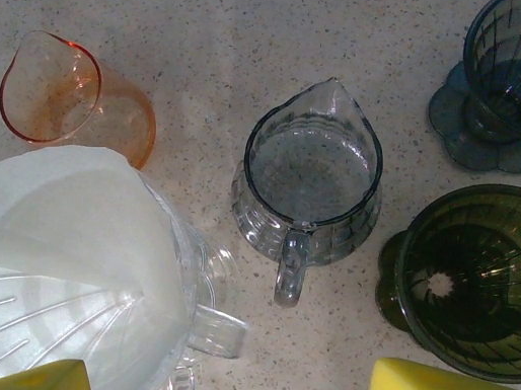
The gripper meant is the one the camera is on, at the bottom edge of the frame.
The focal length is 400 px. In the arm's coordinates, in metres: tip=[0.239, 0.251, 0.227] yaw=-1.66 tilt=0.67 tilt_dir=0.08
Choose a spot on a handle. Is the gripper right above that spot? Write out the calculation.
Handle: at (292, 270)
Where the gripper would land: (265, 332)
Gap right in the image ≈ 0.020 m
Gap up in the image ≈ 0.039 m
Image right, in the arm's axes = (cos(yaw), sin(yaw)) = (cos(-1.66), sin(-1.66)) = (-0.089, -0.996)
Image up, in the arm's axes = (-sin(yaw), cos(yaw)) = (0.996, -0.089)
Move = gap right × image right + gap up × image up = 0.020 × (-0.089, -0.996) + 0.039 × (0.996, -0.089) = (0.037, -0.023) m
New position = tip + move = (0.239, 0.251) + (0.037, -0.023) = (0.276, 0.228) m
Length of the move = √(0.037² + (-0.023)²) = 0.044 m
Lined up (within 0.02 m)? 0.044 ≥ 0.02, so no
